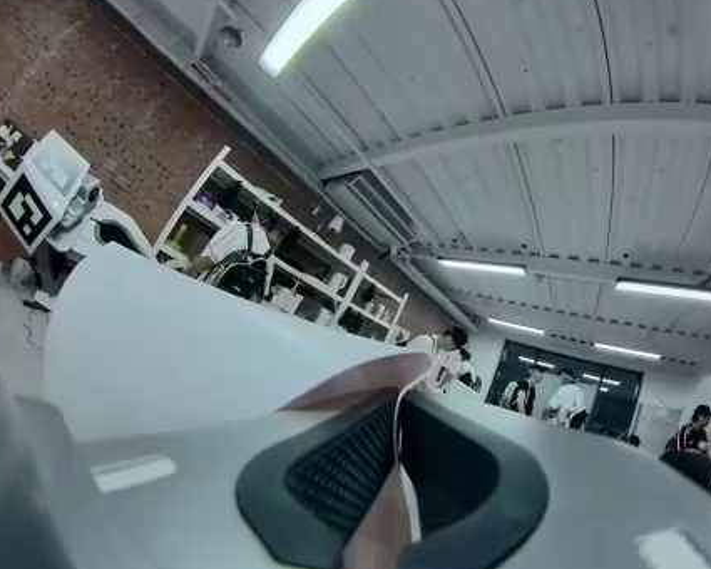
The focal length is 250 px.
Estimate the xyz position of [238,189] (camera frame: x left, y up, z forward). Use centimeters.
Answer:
(107.0, 82.2, 213.6)

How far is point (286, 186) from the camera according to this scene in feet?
10.05

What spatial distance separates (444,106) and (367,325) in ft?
10.48

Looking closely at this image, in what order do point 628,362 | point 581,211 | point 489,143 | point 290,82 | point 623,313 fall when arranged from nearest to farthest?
point 489,143
point 581,211
point 290,82
point 623,313
point 628,362

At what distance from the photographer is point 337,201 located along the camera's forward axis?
3.37m

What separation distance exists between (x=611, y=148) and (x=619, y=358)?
498.1cm

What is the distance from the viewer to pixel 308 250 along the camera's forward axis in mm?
3349

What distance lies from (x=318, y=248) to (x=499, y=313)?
146.60 inches

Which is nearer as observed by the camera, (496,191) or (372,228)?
(496,191)

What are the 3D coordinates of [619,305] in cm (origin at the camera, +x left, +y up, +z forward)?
(-369.0, -37.9, 240.7)

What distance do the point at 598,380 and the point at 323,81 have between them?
6640 mm

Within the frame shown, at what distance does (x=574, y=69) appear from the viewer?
0.79m

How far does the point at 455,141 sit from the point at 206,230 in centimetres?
246.5

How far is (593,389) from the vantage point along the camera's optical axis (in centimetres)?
355.7

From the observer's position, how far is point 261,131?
8.670ft

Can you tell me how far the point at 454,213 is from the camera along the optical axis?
2.82 meters

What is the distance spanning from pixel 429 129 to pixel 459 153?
340mm

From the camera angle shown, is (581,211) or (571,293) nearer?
(581,211)

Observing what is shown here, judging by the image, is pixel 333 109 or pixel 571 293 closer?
pixel 333 109

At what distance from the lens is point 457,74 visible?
1271 millimetres

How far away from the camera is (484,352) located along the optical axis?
5045 mm

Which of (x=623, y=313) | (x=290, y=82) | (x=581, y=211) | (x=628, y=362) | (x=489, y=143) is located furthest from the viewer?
(x=628, y=362)

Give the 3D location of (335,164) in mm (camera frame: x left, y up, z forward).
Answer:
(283, 1472, 2960)
